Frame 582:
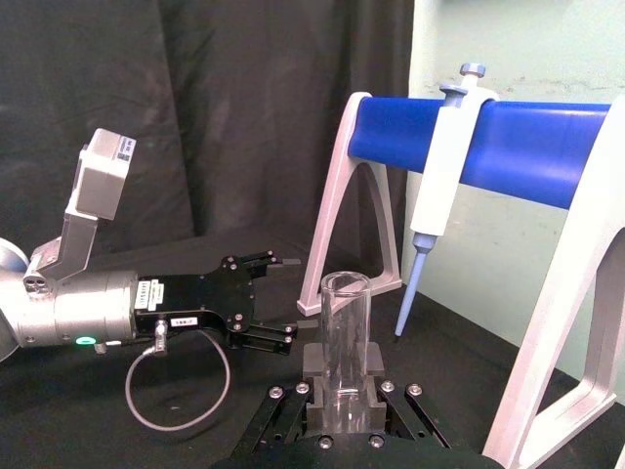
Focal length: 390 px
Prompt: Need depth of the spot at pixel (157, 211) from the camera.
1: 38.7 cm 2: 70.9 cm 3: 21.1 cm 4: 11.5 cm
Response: 2

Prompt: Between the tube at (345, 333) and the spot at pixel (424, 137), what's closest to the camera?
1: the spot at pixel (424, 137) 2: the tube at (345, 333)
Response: 2

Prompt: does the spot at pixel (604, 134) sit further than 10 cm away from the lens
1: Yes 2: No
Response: 1

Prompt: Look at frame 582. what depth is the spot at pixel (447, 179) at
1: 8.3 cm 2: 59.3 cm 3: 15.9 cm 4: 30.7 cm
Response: 4

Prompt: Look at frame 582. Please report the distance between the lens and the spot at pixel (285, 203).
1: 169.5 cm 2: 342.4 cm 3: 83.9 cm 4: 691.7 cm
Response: 3

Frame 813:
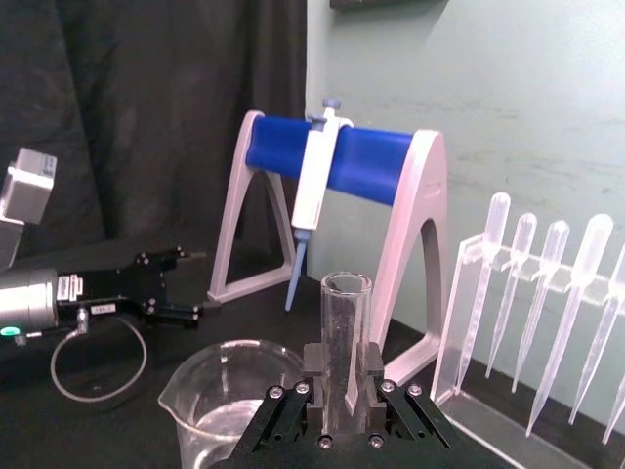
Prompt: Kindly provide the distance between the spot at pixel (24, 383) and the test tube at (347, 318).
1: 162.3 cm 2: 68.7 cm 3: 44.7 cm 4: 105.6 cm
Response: 3

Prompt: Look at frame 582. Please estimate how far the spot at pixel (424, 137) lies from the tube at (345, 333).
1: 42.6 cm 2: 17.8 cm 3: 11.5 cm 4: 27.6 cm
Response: 4

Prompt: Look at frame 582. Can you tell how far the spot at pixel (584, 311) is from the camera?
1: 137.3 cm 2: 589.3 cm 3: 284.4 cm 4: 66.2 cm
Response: 4

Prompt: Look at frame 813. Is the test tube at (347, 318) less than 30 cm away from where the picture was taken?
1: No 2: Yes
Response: 2

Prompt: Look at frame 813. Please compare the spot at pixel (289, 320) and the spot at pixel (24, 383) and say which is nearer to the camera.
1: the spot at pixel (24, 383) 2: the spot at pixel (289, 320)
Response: 1

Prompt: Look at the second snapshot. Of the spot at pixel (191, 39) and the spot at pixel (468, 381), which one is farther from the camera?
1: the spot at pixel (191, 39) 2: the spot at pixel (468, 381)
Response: 1

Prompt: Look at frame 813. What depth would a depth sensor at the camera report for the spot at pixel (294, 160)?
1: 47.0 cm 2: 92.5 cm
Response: 1

